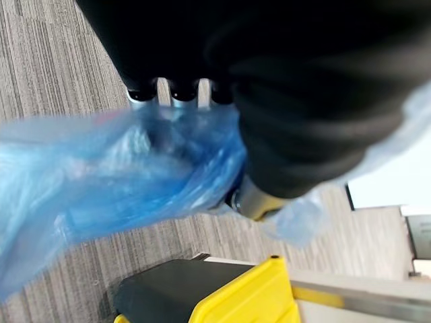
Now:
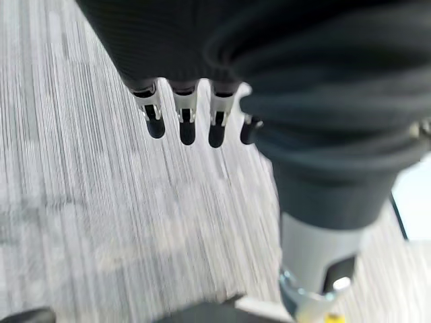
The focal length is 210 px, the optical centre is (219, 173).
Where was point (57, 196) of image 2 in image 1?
hidden
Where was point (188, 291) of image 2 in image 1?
[156, 252]
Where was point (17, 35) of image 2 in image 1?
out of view
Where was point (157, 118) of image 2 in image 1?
moved
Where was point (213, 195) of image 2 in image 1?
hidden
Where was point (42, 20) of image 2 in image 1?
out of view
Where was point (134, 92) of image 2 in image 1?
on the gripper
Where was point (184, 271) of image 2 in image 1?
[153, 234]
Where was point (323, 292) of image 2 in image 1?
moved
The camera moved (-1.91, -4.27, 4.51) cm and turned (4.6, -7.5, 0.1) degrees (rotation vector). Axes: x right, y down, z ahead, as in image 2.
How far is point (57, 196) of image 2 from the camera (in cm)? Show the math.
Same point in image 1: hidden, so can't triangulate
Estimated depth ≈ 47.2 cm
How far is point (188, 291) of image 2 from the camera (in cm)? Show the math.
Same point in image 1: (156, 252)
Lens distortion: small
Corrected for the turn = (156, 252) rotated by (-4.6, 7.5, -0.1) degrees = (184, 269)
Shift in y = 269 − 291 = -22 px
Pixels from centre = 269 − 173 = 96 px
Depth = (focal length × move down − pixels from centre × move ahead) ÷ shift = (210 × (-4.27) − 96 × 4.51) ÷ (-22) = (-896.7 − 432.96) ÷ (-22) = -1329.66 ÷ (-22) = 60.4 cm
